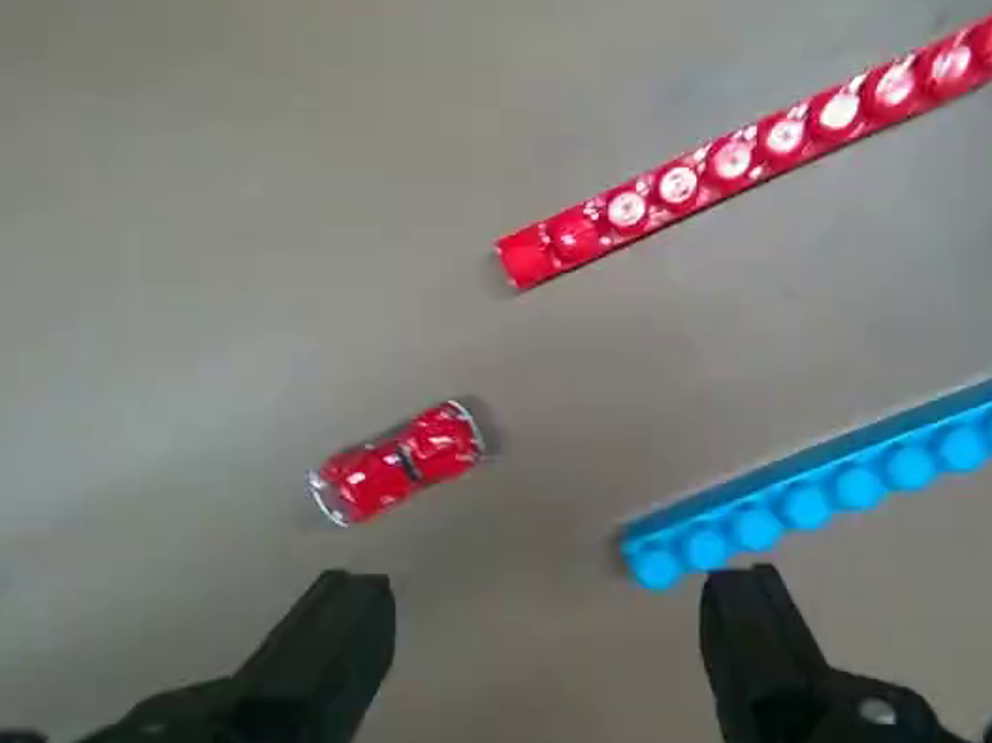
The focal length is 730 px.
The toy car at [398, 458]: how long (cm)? approximately 11.6 cm
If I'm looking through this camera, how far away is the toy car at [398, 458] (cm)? approximately 44.4 cm
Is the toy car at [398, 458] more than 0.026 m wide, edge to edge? yes
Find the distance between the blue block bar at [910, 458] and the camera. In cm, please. approximately 41.6 cm
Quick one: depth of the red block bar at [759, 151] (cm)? approximately 40.0 cm
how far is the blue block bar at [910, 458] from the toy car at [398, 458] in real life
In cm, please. approximately 30.2 cm
